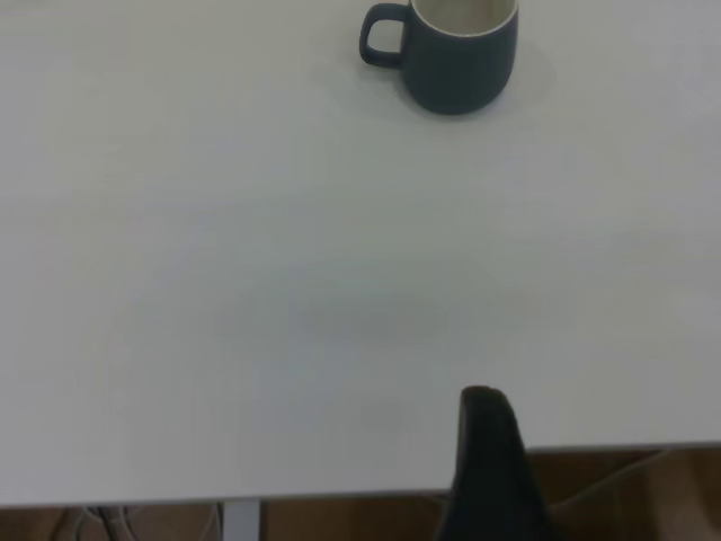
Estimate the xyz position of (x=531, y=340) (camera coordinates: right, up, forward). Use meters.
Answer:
(0.115, -0.044, 0.489)

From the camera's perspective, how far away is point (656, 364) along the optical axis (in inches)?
18.94

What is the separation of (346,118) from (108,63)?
216 mm

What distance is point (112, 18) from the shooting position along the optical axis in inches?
24.75

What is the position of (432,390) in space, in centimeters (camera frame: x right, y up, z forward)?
(4.4, -7.7, 47.4)

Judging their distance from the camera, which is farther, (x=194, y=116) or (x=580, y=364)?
(x=194, y=116)

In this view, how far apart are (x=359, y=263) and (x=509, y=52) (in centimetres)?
19.7

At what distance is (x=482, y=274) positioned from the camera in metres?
0.513

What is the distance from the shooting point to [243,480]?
0.450 metres

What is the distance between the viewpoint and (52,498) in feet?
1.467

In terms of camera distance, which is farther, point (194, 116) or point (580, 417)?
point (194, 116)

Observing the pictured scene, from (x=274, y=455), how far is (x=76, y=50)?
405 mm

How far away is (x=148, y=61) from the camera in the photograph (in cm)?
60.7

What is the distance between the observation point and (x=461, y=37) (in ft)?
1.614

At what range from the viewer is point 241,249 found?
0.524m

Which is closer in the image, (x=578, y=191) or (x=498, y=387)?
(x=498, y=387)

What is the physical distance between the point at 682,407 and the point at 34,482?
429 millimetres

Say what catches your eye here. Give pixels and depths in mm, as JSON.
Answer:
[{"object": "grey cup", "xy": [455, 56], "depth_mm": 508}]
